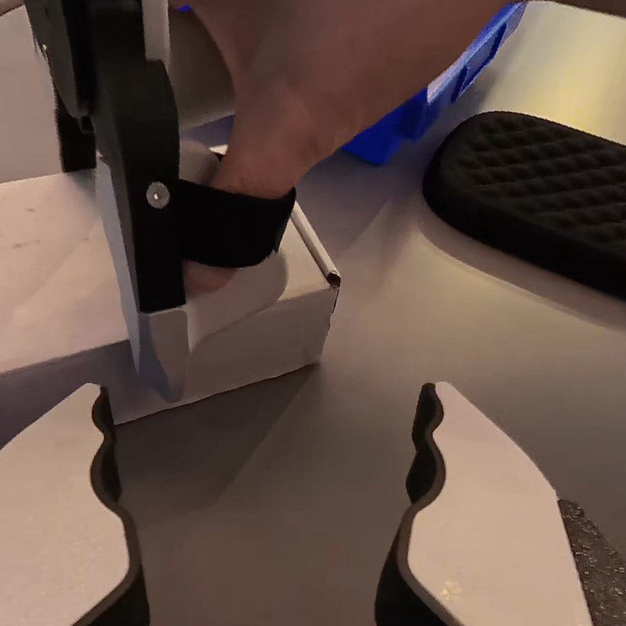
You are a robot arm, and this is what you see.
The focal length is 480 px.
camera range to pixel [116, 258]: 14.9 centimeters.
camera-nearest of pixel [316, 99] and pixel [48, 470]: Pixel [48, 470].
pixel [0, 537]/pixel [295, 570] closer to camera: Pixel [0, 537].
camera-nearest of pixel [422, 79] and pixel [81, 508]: Pixel [81, 508].
